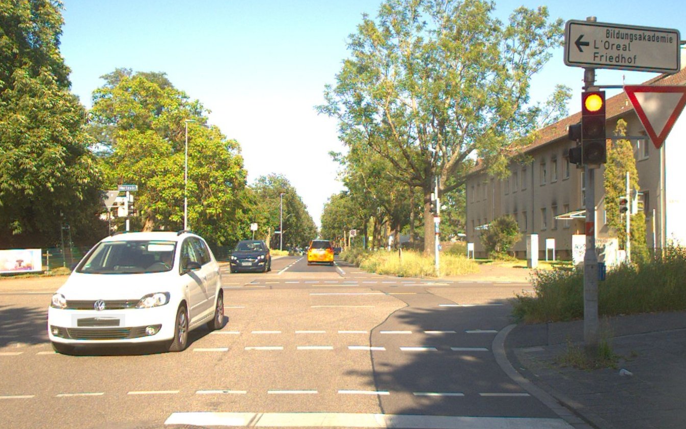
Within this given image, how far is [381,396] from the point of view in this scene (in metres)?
7.84

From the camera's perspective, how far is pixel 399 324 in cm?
1442

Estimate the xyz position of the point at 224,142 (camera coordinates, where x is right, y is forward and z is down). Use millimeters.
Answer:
(-7515, 52473, -4350)

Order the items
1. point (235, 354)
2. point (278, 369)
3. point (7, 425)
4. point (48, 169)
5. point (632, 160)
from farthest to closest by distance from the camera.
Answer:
point (632, 160) → point (48, 169) → point (235, 354) → point (278, 369) → point (7, 425)

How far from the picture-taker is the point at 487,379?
8.87m

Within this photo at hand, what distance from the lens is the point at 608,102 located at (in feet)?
168

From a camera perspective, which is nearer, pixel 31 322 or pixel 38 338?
pixel 38 338

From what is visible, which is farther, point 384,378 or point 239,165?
point 239,165

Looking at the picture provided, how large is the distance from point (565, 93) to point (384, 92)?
28.1 feet

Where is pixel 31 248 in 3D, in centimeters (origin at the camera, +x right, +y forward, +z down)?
(-1446, 3824, 150)

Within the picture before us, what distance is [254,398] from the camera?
7.75 meters

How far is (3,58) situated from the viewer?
115ft

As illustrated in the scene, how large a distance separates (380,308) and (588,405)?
34.1 ft

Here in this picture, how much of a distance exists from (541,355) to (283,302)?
9982mm

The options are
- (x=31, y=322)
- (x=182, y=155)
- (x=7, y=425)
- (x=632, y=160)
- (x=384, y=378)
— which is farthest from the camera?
(x=182, y=155)

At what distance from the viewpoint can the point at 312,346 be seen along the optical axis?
1133 cm

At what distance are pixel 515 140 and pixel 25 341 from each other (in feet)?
94.5

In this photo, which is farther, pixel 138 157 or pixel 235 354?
pixel 138 157

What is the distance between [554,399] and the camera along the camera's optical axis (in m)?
7.92

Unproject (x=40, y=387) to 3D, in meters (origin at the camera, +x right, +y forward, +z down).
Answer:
(-3.15, 8.53, 1.72)

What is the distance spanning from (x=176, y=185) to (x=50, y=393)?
151 ft

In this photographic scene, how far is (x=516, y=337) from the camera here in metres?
12.4

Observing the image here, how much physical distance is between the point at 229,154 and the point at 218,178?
1.61 metres
